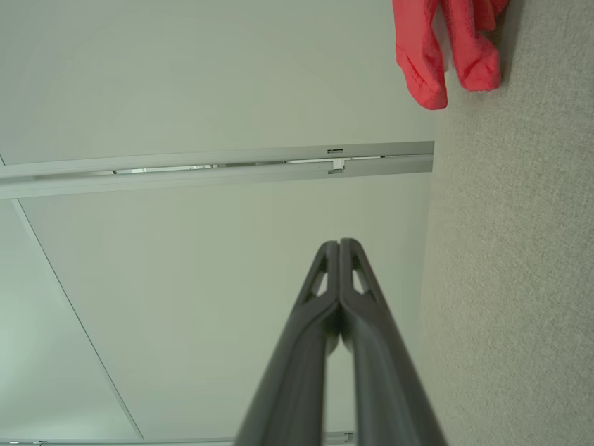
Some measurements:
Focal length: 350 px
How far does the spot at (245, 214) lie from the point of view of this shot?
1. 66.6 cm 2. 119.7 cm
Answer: 1. 66.6 cm
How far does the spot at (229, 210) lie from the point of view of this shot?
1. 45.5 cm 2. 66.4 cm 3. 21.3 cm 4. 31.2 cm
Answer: 2. 66.4 cm
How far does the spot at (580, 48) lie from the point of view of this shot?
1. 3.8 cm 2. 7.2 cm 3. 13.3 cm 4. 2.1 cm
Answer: 3. 13.3 cm
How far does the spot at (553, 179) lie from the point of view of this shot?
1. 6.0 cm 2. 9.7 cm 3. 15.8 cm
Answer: 3. 15.8 cm
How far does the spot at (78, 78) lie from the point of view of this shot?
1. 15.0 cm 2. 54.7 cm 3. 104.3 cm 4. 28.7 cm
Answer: 2. 54.7 cm
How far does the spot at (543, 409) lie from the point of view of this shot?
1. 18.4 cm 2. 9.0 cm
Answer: 1. 18.4 cm
